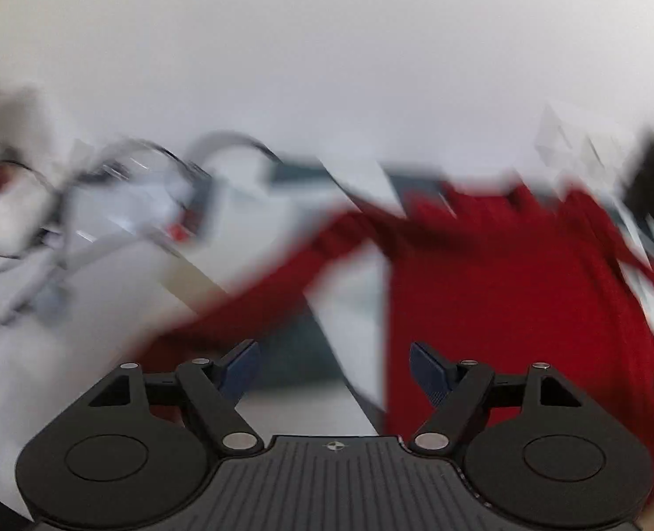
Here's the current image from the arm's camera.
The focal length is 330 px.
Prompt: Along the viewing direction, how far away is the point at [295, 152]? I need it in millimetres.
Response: Maybe 499 mm.

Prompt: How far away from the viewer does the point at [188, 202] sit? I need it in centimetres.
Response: 43.7 cm, roughly.

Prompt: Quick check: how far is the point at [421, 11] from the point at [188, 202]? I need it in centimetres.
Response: About 42.9 cm, straight-line.

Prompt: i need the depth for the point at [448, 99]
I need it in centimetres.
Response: 42.8 cm, roughly.

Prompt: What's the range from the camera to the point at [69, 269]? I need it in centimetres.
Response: The camera is 32.1 cm from the point at [69, 269].

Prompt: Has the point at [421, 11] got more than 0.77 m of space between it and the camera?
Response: No.

